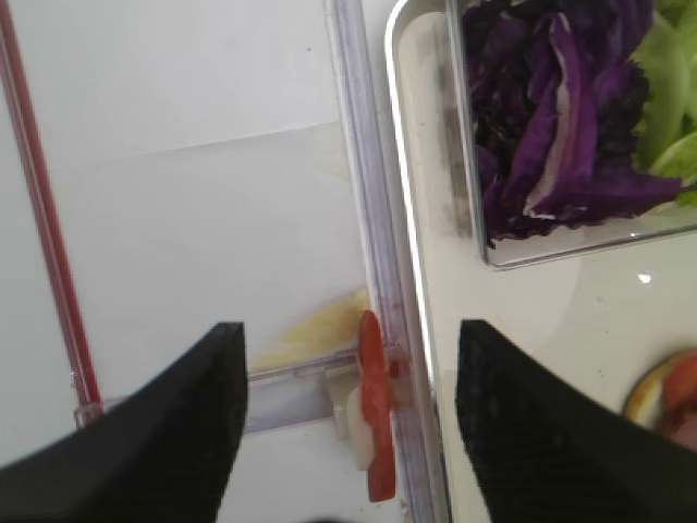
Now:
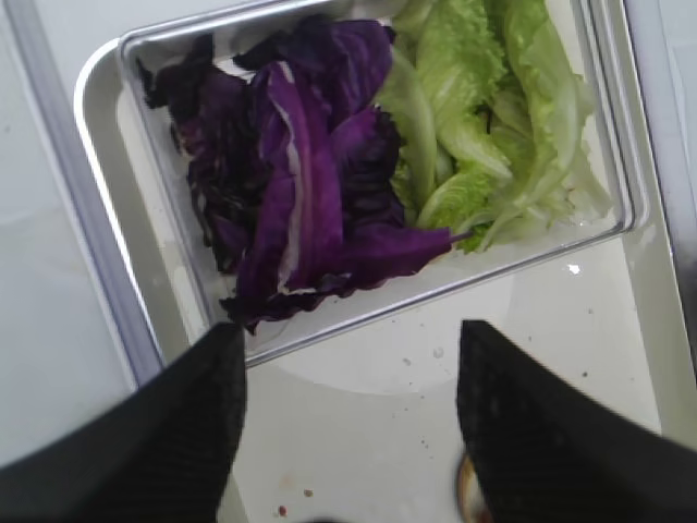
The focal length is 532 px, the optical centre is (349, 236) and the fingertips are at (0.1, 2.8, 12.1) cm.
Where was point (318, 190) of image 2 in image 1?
[580, 128]
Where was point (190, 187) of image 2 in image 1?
[472, 113]
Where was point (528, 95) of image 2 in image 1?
out of view
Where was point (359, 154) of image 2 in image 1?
[614, 102]
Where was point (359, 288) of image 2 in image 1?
[586, 223]
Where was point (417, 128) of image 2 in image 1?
[671, 84]
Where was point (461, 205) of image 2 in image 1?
[693, 160]
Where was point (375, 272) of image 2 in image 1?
[606, 210]
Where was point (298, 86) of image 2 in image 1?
[573, 36]
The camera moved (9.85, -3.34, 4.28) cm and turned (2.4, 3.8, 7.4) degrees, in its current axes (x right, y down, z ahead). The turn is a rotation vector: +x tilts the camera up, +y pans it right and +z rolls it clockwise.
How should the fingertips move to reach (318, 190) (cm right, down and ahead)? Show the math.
Same point in image 1: (580, 128)
Lens distortion: small
Corrected for the turn = (580, 128) rotated by (-2.4, -3.8, -7.4) degrees = (524, 128)
Shift in x = 524 - 318 = 206 px
Pixels from centre = 524 - 349 = 175 px
Depth = (focal length · move right - pixels from centre · move ahead) / shift = (532 · 9.85 - 175 · 4.28) / 206 = (5240.2 - 749) / 206 = 4491.2 / 206 = 21.8 cm
Right of the camera = (x - centre x) · depth / focal length = (318 - 349) · 21.8 / 532 = -1.3 cm
Down from the camera = (y - centre y) · depth / focal length = (190 - 236) · 21.8 / 532 = -1.9 cm
Offset = (right, down, depth) - fingertips = (-1.3, -1.9, 21.8) - (0.1, 2.8, 12.1) = (-1.4, -4.7, 9.7) cm
If I closed now, would that point be between the fingertips? no
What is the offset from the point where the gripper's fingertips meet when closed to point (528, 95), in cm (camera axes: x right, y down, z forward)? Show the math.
Same point in image 1: out of view, so can't triangulate
Depth by eye ≈ 22.6 cm
Right of the camera = (x - centre x) · depth / focal length = (528 - 349) · 22.6 / 532 = 7.6 cm
Down from the camera = (y - centre y) · depth / focal length = (95 - 236) · 22.6 / 532 = -6.0 cm
Offset = (right, down, depth) - fingertips = (7.6, -6.0, 22.6) - (0.1, 2.8, 12.1) = (7.5, -8.8, 10.5) cm
If I closed now, would that point be between the fingertips? no
